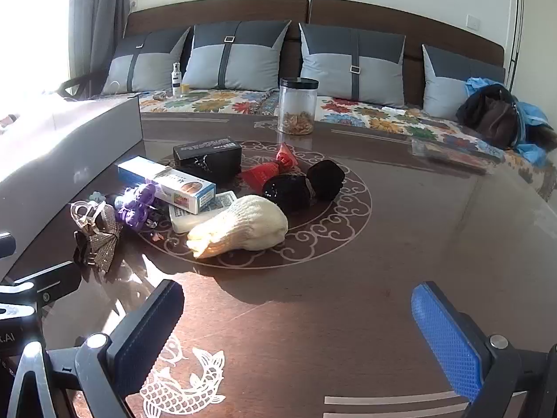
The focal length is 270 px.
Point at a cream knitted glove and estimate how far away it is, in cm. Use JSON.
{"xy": [253, 224], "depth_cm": 25.6}
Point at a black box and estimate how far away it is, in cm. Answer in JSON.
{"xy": [214, 160], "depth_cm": 36.7}
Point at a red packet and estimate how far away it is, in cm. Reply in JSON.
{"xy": [258, 174], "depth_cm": 36.8}
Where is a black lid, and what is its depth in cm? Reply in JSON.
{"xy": [290, 83], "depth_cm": 53.3}
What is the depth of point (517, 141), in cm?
95.6
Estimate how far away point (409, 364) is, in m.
0.18
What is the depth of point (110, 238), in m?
0.24
